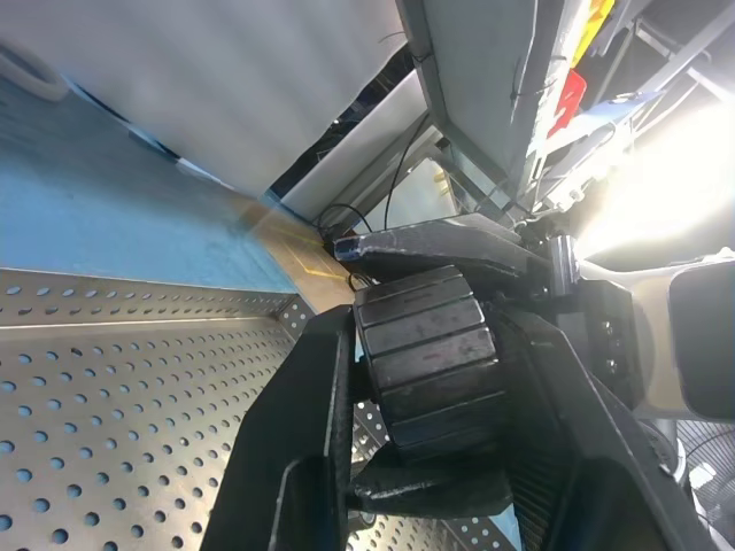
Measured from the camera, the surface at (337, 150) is 99.2 centimeters away.
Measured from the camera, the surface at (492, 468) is 9.3 centimeters away.
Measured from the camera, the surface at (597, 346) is 13.8 centimeters away.
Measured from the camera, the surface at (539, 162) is 86.1 centimeters away.
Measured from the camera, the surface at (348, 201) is 113.7 centimeters away.
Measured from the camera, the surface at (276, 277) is 63.1 centimeters away.
